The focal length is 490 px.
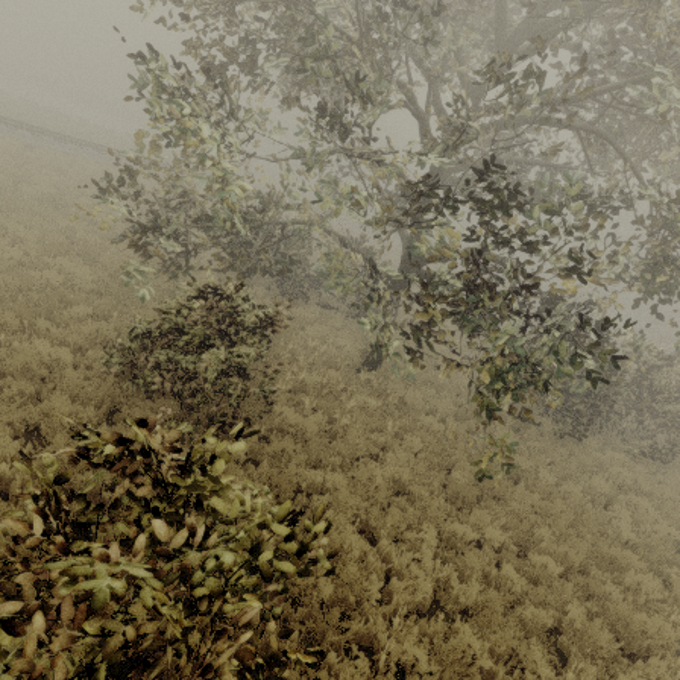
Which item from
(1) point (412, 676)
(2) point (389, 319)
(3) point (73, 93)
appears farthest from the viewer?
(3) point (73, 93)

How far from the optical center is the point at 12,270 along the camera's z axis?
1234cm

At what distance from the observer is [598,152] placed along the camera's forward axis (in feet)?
36.3

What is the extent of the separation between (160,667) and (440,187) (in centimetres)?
624

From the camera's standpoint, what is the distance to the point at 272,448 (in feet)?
27.3

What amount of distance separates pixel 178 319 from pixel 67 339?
339 cm

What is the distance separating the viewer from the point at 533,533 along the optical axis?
8533mm

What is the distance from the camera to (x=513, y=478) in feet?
36.4

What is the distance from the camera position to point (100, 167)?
27191mm

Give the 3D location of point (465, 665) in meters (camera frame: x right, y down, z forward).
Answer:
(1.52, 3.93, 5.54)

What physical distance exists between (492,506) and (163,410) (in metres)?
6.46

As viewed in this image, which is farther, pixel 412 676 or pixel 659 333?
pixel 659 333

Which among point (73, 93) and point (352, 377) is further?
point (73, 93)

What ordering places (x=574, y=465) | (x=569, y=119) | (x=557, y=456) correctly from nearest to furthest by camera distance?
1. (x=569, y=119)
2. (x=574, y=465)
3. (x=557, y=456)

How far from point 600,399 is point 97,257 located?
595 inches

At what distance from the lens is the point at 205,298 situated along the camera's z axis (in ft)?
26.8

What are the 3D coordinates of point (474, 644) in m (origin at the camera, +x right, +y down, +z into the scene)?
(1.66, 3.74, 5.64)

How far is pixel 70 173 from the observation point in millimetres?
23167

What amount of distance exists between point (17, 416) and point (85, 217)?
39.3 ft

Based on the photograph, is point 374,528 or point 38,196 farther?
point 38,196

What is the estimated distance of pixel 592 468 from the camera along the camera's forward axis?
12.6 metres

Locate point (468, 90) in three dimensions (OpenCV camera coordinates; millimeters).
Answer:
(3045, -5790, 11389)

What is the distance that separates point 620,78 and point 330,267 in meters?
8.45
